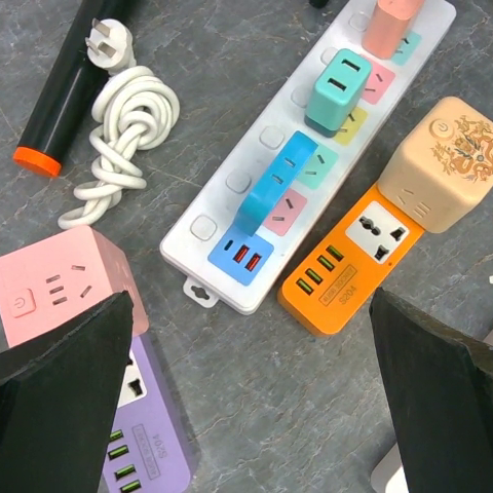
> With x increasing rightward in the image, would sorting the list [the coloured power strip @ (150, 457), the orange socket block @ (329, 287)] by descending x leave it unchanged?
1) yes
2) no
2) no
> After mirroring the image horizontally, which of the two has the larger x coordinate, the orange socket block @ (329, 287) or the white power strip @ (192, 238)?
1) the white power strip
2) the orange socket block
1) the white power strip
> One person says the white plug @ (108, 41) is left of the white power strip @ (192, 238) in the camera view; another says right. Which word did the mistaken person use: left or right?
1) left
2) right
2) right
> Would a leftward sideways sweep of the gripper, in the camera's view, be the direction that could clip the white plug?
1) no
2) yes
2) yes
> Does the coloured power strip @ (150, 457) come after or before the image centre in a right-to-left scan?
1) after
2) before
1) after
